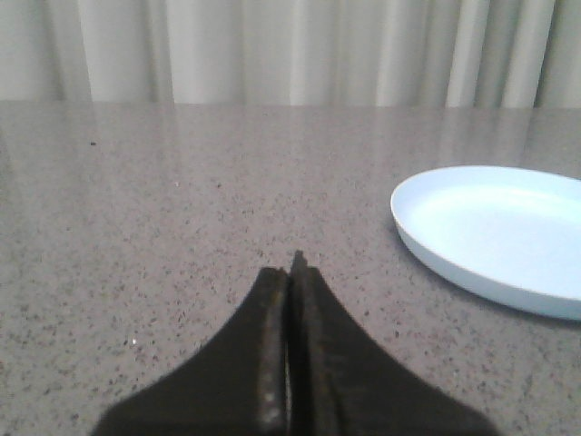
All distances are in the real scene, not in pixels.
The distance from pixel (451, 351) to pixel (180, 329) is 13.3 centimetres.
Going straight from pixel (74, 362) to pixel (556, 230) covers 31.8 centimetres.
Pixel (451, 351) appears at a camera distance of 21.3 centimetres.
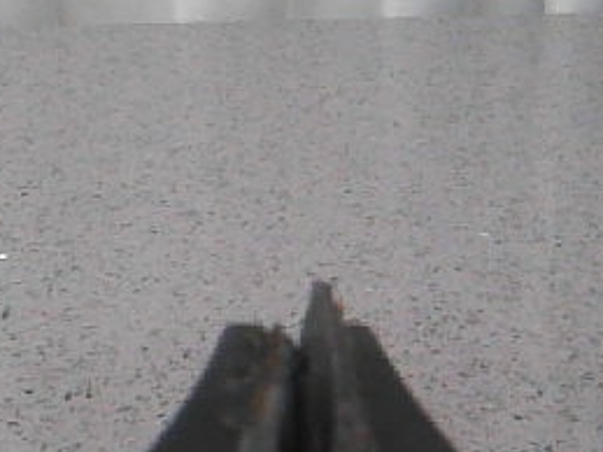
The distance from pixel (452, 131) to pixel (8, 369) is 26.4 centimetres.
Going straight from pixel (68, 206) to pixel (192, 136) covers 8.6 centimetres.
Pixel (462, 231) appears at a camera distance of 48.2 centimetres.
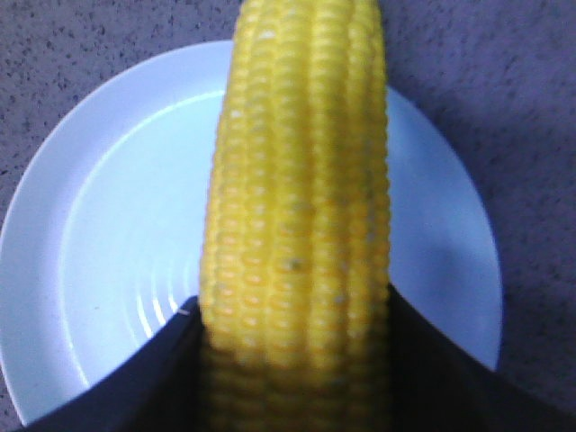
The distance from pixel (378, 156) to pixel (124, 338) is 13.2 centimetres.
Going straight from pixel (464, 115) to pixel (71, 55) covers 17.3 centimetres.
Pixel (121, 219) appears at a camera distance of 18.6 centimetres.
